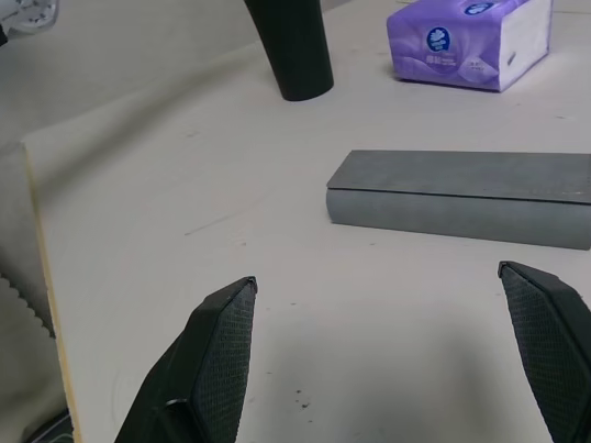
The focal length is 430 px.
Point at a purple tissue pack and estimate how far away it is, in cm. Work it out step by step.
Position in the image: (459, 43)
Endpoints: (390, 45), (548, 45)
Size in the image = 548 - 390 = 158 px
True size ≈ 14.7 cm
Depth = focal length × true size / size in the image = 430 × 14.7 / 158 = 40.0 cm
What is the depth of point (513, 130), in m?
0.33
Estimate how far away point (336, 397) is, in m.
0.19
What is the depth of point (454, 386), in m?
0.19
